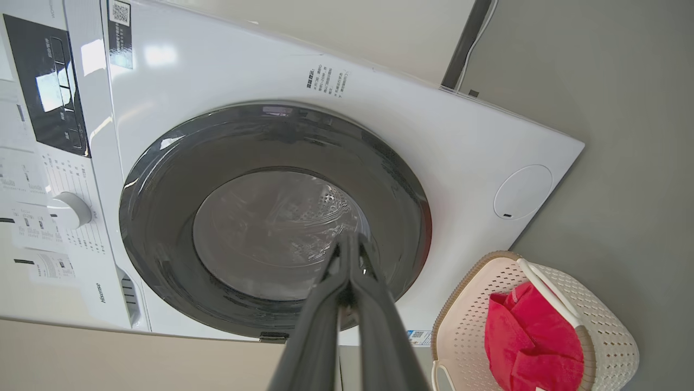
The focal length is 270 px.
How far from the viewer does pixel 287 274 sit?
1.637 ft

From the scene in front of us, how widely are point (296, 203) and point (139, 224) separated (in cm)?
21.5

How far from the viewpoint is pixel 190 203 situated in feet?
1.159

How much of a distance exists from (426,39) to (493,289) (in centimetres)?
56.4

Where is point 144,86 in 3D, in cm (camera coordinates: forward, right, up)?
(28.8, -22.6, 12.3)

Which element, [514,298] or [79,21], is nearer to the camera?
[79,21]

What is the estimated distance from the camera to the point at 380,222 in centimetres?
37.9

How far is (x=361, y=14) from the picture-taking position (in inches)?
23.18

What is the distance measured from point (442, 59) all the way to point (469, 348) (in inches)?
25.18

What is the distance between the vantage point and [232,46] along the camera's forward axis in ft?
0.921

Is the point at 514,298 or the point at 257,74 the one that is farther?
the point at 514,298

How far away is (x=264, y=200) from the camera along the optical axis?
430 millimetres

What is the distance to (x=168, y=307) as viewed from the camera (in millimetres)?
464

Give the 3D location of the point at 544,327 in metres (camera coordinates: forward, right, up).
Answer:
(0.357, 0.272, -0.181)

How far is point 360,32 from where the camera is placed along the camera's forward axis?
0.603m

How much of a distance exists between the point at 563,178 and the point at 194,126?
534 millimetres

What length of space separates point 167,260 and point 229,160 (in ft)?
0.623

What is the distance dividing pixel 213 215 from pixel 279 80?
0.768 feet

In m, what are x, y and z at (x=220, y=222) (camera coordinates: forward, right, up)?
(0.421, -0.201, -0.042)

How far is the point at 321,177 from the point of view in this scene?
0.341m

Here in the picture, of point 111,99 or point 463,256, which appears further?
point 463,256
